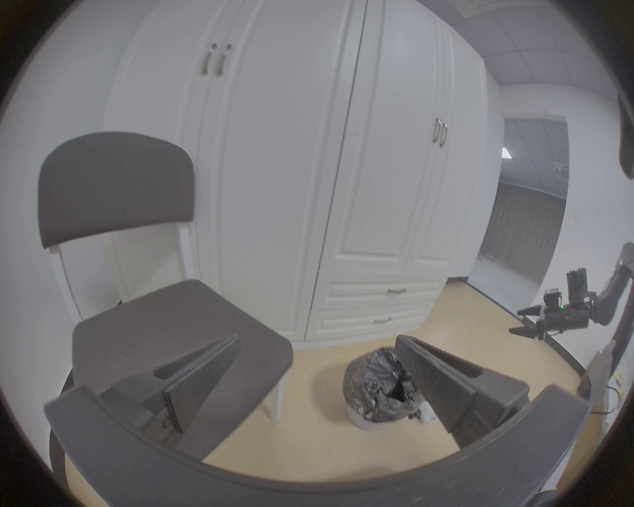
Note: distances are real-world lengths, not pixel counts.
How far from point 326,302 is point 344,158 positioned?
0.52 m

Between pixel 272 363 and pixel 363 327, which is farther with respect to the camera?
pixel 363 327

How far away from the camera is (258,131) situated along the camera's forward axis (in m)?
0.38

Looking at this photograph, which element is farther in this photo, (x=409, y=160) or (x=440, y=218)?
(x=440, y=218)

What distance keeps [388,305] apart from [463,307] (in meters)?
1.28

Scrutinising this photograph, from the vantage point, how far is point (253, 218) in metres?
0.47

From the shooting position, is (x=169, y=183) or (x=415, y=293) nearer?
(x=169, y=183)

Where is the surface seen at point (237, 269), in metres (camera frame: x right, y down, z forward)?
(-0.256, 0.051, 0.521)

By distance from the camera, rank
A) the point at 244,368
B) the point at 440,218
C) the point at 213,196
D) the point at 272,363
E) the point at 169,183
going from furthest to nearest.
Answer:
the point at 440,218 > the point at 213,196 > the point at 169,183 > the point at 272,363 > the point at 244,368

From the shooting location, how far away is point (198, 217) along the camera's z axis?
0.43m

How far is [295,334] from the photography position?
697mm

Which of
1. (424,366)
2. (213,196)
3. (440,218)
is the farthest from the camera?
(440,218)

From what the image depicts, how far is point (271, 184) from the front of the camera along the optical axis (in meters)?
0.45

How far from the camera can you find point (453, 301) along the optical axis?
142.6cm

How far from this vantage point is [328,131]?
42.5cm

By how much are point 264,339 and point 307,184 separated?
41.1cm

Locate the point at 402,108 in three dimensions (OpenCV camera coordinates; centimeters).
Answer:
(28.9, -49.4, 43.3)

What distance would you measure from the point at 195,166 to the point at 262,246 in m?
0.30

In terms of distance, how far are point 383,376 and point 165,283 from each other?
78.8 centimetres

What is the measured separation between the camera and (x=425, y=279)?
78.4cm

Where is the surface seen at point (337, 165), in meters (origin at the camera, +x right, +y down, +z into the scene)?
(0.062, -0.263, 0.473)

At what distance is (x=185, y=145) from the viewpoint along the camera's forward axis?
340mm

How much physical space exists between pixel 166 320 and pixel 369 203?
0.64 metres
